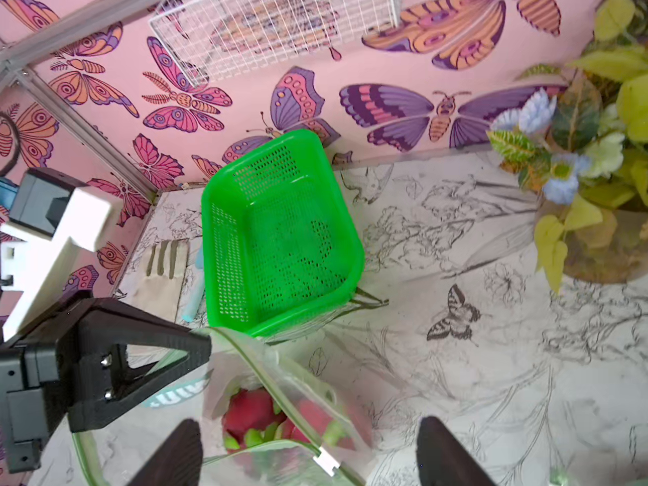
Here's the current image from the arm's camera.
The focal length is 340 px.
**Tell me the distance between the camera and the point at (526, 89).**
56 cm

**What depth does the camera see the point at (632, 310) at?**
44 cm

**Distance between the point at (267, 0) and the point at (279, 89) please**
14 cm

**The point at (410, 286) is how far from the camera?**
55 cm

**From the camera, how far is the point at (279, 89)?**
64 cm

